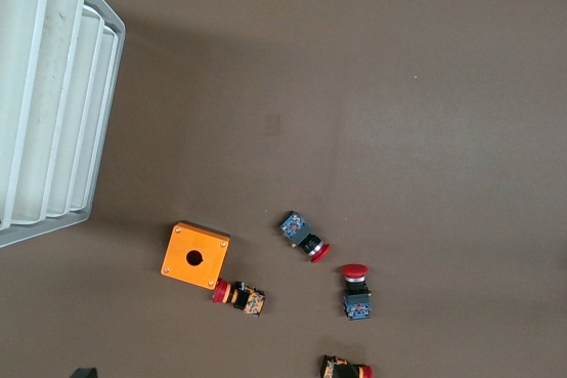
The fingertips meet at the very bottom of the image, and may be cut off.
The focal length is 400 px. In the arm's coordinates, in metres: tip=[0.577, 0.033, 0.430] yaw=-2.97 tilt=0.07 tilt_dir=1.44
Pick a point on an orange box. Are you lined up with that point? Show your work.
Orange box: pixel (194, 256)
Spot straight below the gripper: (241, 222)
Gap right in the picture ~ -0.065 m
Gap up in the picture ~ -0.039 m
Picture right, in the arm's axes = (cos(yaw), sin(yaw)) = (cos(-2.97), sin(-2.97)) = (-0.985, -0.171)
Picture up, in the arm's axes = (-sin(yaw), cos(yaw)) = (0.171, -0.985)
Move = gap right * picture right + gap up * picture up = -0.065 * (-0.985, -0.171) + (-0.039) * (0.171, -0.985) = (0.057, 0.050) m
Goal = tip + move = (0.577, 0.033) + (0.057, 0.050) = (0.634, 0.083) m
Length of the move = sqrt(0.057**2 + 0.050**2) = 0.076 m
Lined up (within 0.02 m)? 0.076 >= 0.02, so no
